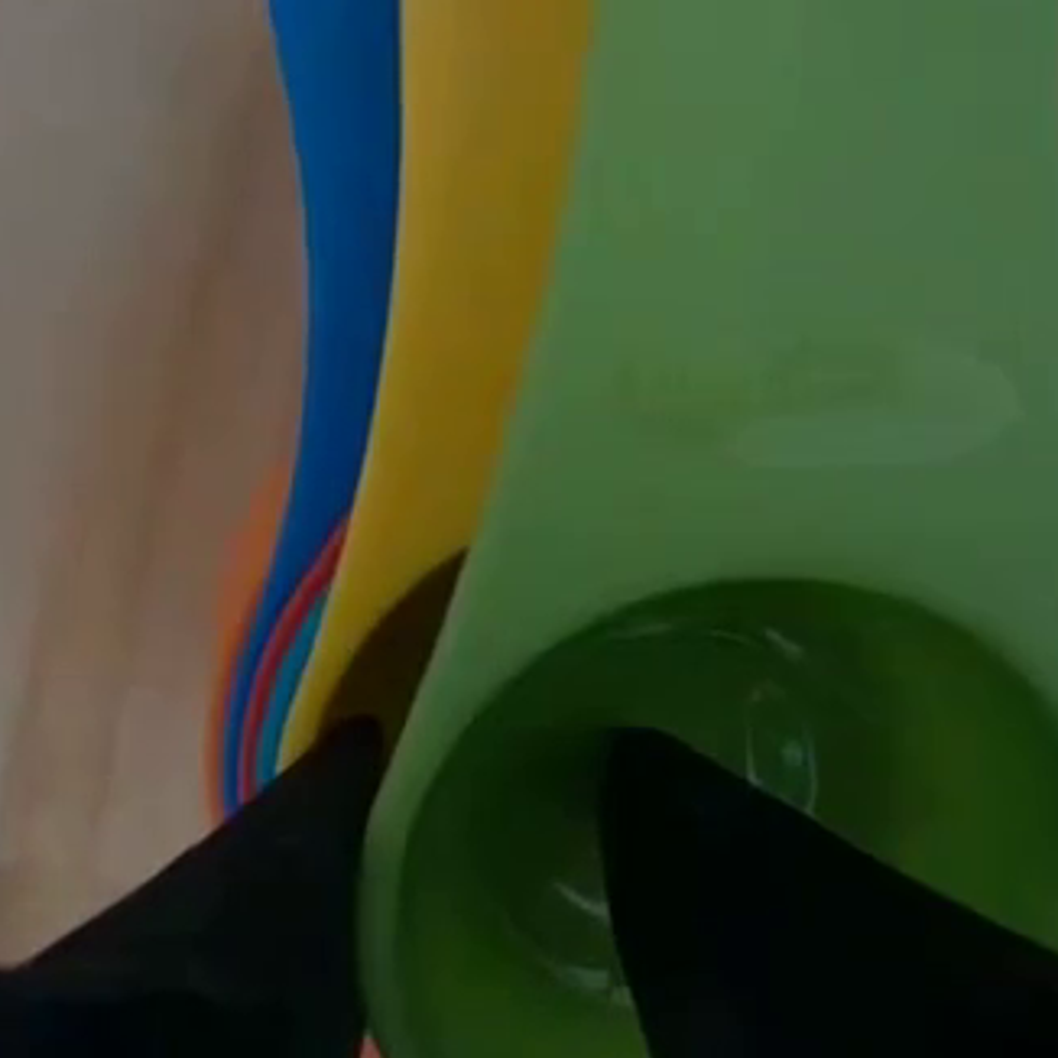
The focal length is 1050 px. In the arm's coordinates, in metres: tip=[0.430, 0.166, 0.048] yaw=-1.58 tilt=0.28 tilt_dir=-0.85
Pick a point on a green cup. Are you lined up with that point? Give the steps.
Green cup: pixel (793, 488)
Spot straight below the gripper: (509, 778)
Gap right in the picture ≈ 0.014 m
Gap up in the picture ≈ 0.032 m
Picture right, in the arm's axes = (cos(yaw), sin(yaw)) = (cos(-1.58), sin(-1.58)) = (-0.009, -1.000)
Picture up, in the arm's axes = (-sin(yaw), cos(yaw)) = (1.000, -0.009)
Move = gap right × picture right + gap up × picture up = 0.014 × (-0.009, -1.000) + 0.032 × (1.000, -0.009) = (0.032, -0.014) m
New position = tip + move = (0.430, 0.166) + (0.032, -0.014) = (0.462, 0.152) m
Length of the move = √(0.032² + (-0.014)²) = 0.035 m
Lined up (within 0.02 m)? 0.035 ≥ 0.02, so no
